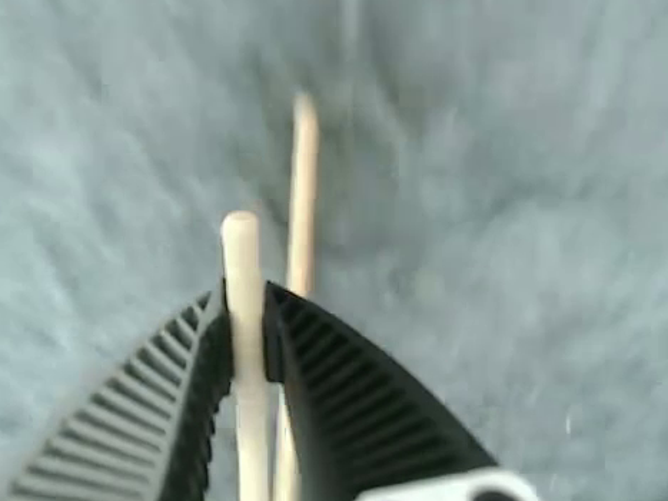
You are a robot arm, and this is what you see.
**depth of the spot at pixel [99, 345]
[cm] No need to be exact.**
17 centimeters

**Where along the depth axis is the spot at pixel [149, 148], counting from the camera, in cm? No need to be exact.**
16 centimeters

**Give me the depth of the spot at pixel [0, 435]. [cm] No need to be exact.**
17 centimeters

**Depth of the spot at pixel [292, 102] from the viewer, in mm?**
156 millimeters

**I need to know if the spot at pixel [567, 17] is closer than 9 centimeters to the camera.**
no

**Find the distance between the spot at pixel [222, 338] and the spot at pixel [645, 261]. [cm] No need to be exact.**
12 centimeters

